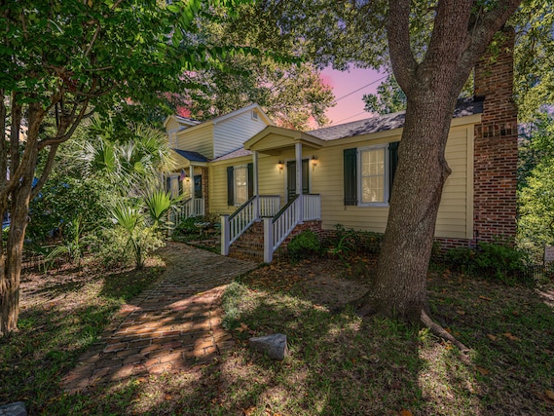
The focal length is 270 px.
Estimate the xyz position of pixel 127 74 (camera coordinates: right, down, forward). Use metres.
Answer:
(-1.58, -1.40, 2.86)

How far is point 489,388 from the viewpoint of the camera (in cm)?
248

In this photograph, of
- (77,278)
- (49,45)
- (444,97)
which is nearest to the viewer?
(49,45)

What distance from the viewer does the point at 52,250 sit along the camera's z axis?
5.72 m

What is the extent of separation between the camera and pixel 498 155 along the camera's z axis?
5.97 m

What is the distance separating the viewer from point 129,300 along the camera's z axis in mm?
4491

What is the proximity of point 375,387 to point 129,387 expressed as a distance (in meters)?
2.16

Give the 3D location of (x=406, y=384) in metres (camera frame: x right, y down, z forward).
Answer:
(1.18, 1.61, 2.48)

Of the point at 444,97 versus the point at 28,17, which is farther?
the point at 444,97

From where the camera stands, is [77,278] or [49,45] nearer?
[49,45]

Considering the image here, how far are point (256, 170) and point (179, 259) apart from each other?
384 centimetres

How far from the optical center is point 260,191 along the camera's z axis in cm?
1109

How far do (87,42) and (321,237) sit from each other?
7451mm

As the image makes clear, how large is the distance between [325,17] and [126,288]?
330 inches

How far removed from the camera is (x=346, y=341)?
3107mm

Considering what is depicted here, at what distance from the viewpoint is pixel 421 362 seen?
2.77 metres

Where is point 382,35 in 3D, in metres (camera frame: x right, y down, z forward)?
(3.13, -5.12, 8.09)

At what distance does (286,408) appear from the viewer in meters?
2.17

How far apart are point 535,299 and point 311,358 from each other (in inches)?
169

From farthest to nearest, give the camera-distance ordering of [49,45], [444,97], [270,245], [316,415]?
[270,245], [444,97], [49,45], [316,415]

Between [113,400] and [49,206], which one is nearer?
[113,400]

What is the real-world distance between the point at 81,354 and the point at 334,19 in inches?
364

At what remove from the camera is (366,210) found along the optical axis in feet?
26.0
